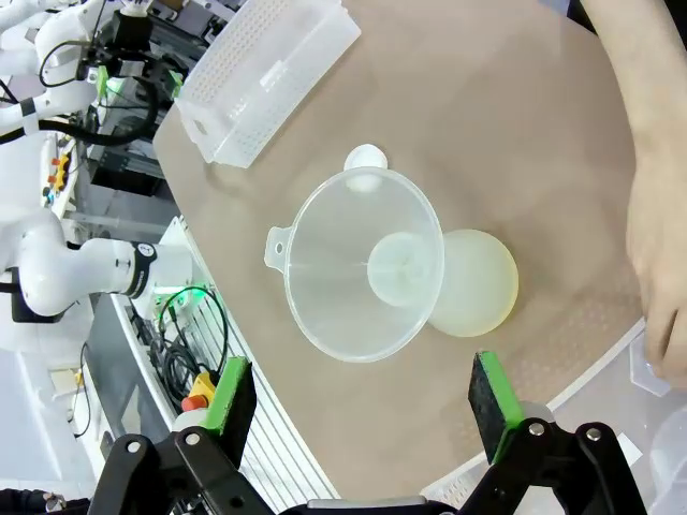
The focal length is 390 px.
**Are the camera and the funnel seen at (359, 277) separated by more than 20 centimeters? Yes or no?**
yes

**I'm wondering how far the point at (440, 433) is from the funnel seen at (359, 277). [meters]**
approx. 0.232 meters

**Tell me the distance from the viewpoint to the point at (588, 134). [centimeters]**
approx. 32.1 centimeters

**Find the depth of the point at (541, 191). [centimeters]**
approx. 34.6 centimeters

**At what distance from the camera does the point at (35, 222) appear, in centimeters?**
approx. 55.8 centimeters

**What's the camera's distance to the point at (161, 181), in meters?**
approx. 2.378 meters

